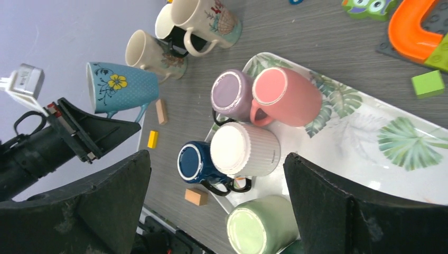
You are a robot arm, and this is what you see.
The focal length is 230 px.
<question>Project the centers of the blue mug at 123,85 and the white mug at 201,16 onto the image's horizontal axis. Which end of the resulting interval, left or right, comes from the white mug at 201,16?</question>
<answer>right</answer>
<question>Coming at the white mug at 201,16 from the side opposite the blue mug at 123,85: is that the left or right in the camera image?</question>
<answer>right</answer>
